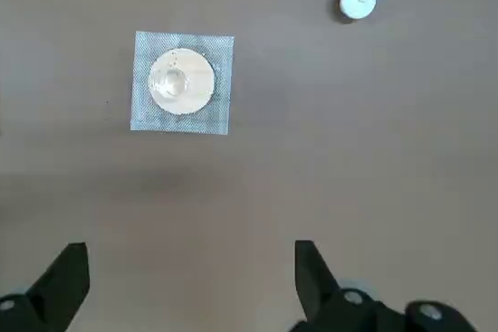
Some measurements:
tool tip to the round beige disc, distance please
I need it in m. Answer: Close to 0.303 meters.
